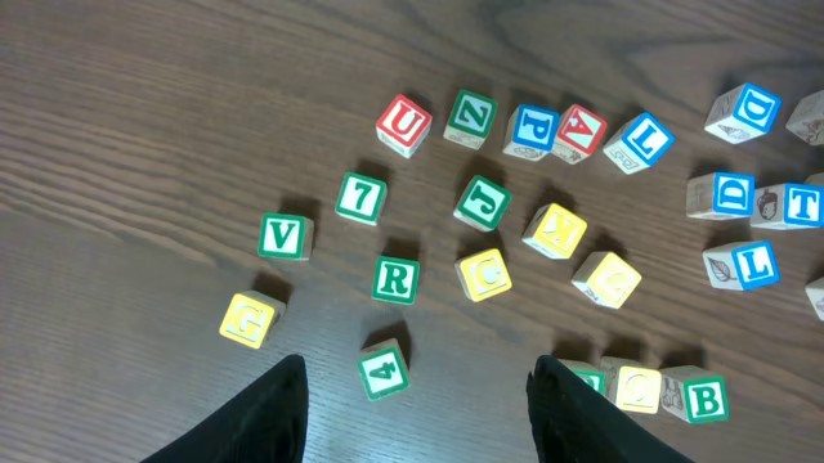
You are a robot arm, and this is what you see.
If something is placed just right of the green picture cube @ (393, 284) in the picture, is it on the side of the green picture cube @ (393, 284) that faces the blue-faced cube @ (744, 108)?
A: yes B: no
A
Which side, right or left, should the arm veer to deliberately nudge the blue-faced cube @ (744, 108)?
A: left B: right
B
